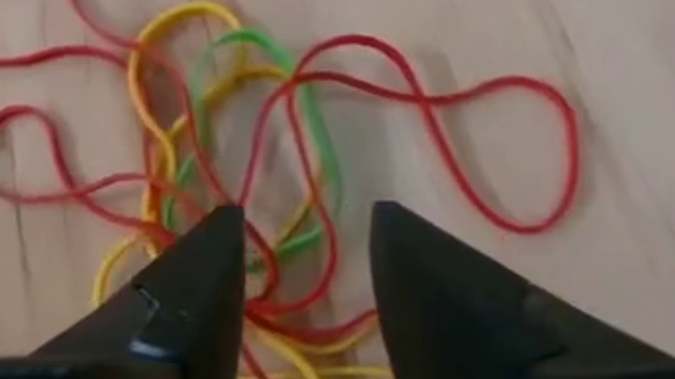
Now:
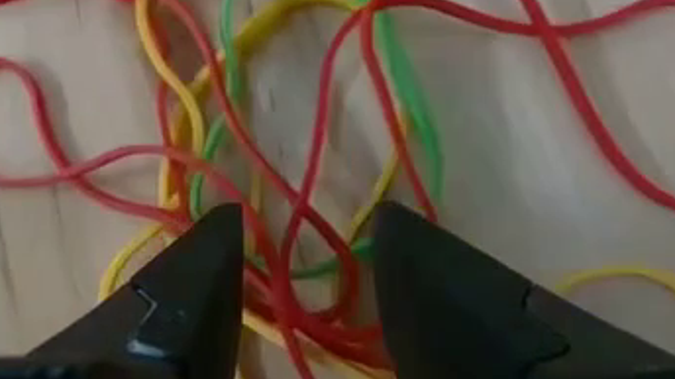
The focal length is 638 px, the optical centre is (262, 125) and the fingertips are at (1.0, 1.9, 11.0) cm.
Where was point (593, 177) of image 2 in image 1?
[453, 206]
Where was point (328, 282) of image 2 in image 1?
[261, 277]
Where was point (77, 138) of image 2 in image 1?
[82, 167]
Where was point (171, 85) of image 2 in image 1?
[153, 130]
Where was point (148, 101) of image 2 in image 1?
[135, 141]
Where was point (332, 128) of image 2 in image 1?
[266, 166]
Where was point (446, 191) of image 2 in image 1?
[343, 214]
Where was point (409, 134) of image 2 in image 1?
[321, 172]
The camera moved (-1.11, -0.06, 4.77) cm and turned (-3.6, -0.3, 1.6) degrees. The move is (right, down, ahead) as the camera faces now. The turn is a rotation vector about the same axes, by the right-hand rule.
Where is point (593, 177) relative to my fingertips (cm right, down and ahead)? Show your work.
In image 1: (453, 206)
Lens distortion: small
Without the rotation = (453, 206) rotated by (3.6, 0.3, -1.6) degrees = (457, 160)
Parallax in x = 457 − 593 = -136 px
Pixels from centre = 457 − 262 = 195 px
Depth = (focal length × move right − pixels from centre × move ahead) / parallax = (638 × (-1.11) − 195 × 4.77) / (-136) = (-708.18 − 930.15) / (-136) = -1638.33 / (-136) = 12.0 cm
Right of the camera = (x − centre x) × depth / focal length = (593 − 262) × 12.0 / 638 = 6.2 cm
Down from the camera = (y − centre y) × depth / focal length = (177 − 125) × 12.0 / 638 = 1.0 cm
Offset = (right, down, depth) − fingertips = (6.2, 1.0, 12.0) − (1.0, 1.9, 11.0) = (5.2, -0.9, 1.0) cm
Would closing now pinch that exact spot? no
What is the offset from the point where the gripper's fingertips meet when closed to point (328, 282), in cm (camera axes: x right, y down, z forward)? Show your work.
In image 1: (261, 277)
Lens distortion: small
Without the rotation = (261, 277) rotated by (3.6, 0.3, -1.6) degrees = (268, 235)
Parallax in x = 268 − 328 = -60 px
Pixels from centre = 268 − 262 = 6 px
Depth = (focal length × move right − pixels from centre × move ahead) / parallax = (638 × (-1.11) − 6 × 4.77) / (-60) = (-708.18 − 28.62) / (-60) = -736.8 / (-60) = 12.3 cm
Right of the camera = (x − centre x) × depth / focal length = (328 − 262) × 12.3 / 638 = 1.3 cm
Down from the camera = (y − centre y) × depth / focal length = (282 − 125) × 12.3 / 638 = 3.0 cm
Offset = (right, down, depth) − fingertips = (1.3, 3.0, 12.3) − (1.0, 1.9, 11.0) = (0.3, 1.1, 1.3) cm
Would closing now pinch that exact spot? maybe
